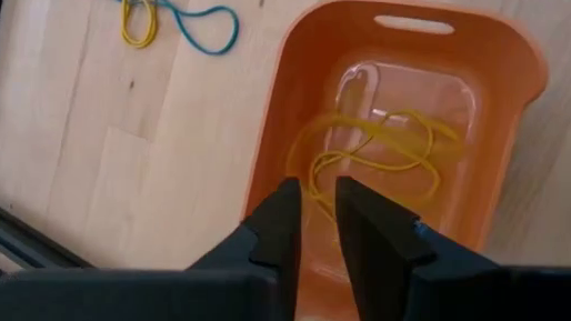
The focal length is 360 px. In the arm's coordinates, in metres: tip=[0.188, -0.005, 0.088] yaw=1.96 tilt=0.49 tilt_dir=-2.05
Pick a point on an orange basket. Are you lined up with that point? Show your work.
Orange basket: pixel (379, 57)
Going straight down, the gripper lands at: (358, 171)
Gap right in the image ~ 0.012 m
Gap up in the image ~ 0.064 m
Image right, in the arm's axes = (cos(yaw), sin(yaw)) = (cos(1.96), sin(1.96)) = (-0.379, 0.925)
Image up, in the arm's axes = (-sin(yaw), cos(yaw)) = (-0.925, -0.379)
Move = gap right * image right + gap up * image up = 0.012 * (-0.379, 0.925) + 0.064 * (-0.925, -0.379) = (-0.064, -0.013) m
New position = tip + move = (0.188, -0.005) + (-0.064, -0.013) = (0.124, -0.018) m
Distance to move = sqrt((-0.064)**2 + (-0.013)**2) = 0.065 m
Lined up (within 0.02 m)? 0.065 >= 0.02, so no
